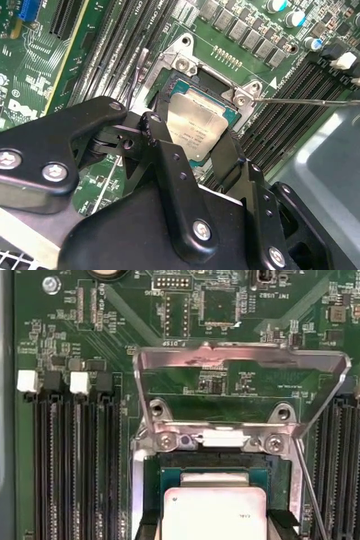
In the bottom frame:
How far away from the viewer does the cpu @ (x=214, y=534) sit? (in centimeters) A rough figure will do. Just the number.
15

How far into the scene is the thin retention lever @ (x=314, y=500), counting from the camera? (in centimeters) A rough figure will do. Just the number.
17

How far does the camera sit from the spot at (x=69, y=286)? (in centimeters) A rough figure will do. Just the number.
16

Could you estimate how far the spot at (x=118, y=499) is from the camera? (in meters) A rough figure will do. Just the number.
0.17

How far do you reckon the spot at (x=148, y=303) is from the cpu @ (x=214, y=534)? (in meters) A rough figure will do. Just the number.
0.10

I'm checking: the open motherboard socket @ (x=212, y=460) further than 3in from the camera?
yes

